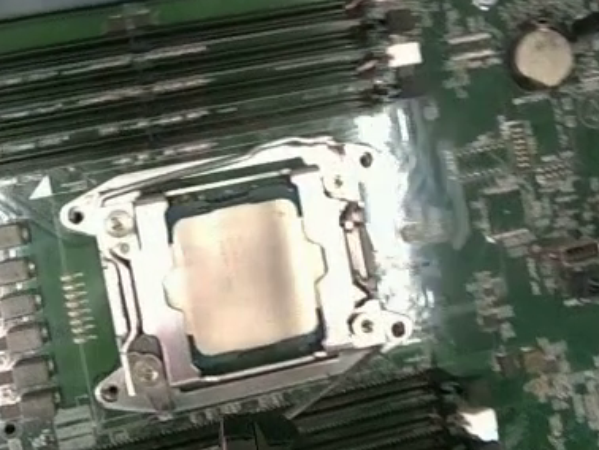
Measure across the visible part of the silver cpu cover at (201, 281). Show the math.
Real size ≈ 8.3 cm
Edges: (110, 302), (369, 245)
Size in the image = √((369 - 110)² + (302 - 245)²) = 265 px
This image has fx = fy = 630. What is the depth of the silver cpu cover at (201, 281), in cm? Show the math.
Distance from the camera = focal length · real size / size in the image = 630 · 8.3 / 265 = 19.7 cm
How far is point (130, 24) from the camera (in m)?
0.20
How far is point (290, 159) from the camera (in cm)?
19.9
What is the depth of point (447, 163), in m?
0.21
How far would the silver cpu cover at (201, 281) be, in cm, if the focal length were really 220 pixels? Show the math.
Distance from the camera = focal length · real size / size in the image = 220 · 8.3 / 265 = 6.9 cm
